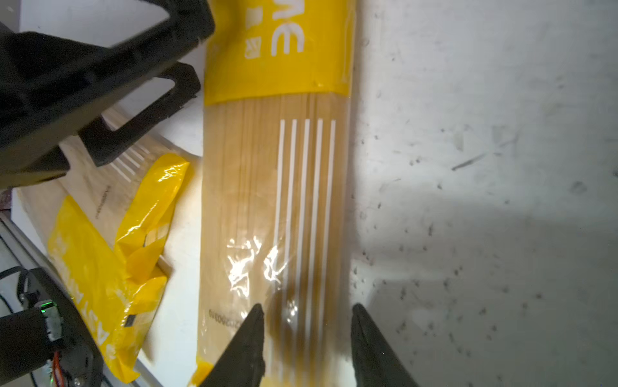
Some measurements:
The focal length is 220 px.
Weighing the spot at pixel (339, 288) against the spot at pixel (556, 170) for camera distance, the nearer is the spot at pixel (556, 170).
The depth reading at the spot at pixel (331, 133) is 0.094 m.
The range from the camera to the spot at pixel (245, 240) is 0.104 m.
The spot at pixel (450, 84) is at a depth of 0.087 m.
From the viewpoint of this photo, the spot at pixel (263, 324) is 0.094 m away.
